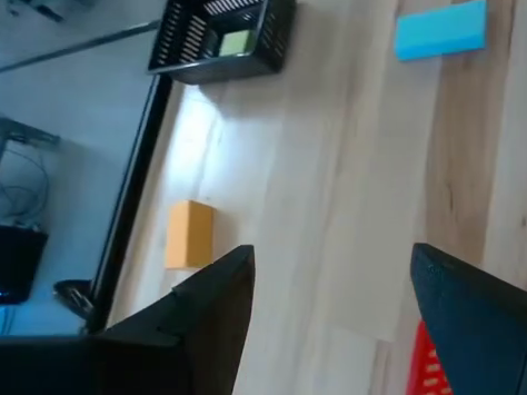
Still short of the small teal block @ 444,30 after the jaws advance 39 centimetres straight ahead? Write 1 for yes and 0 for no.
Answer: 0
Does the small teal block @ 444,30 appear on the left or right relative to the tool tip?
Answer: right
Figure out whether the orange block @ 189,231 lies left or right of the hand.
Answer: left
Tell me the distance from the camera to the orange block @ 189,231. A rough figure will do. Say it as you would aloud.
Answer: thirty-two centimetres
